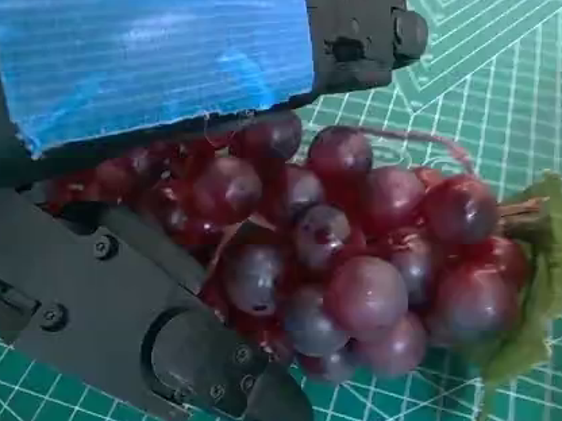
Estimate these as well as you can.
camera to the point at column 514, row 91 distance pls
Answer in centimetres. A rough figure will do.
22 cm.
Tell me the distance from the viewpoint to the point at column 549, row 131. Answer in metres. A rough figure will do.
0.21 m.
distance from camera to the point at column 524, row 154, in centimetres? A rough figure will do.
20 cm.
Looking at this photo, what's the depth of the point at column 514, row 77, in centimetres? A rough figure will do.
23 cm.
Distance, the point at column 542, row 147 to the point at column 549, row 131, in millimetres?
11 mm.
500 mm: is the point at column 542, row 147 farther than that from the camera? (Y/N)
N.
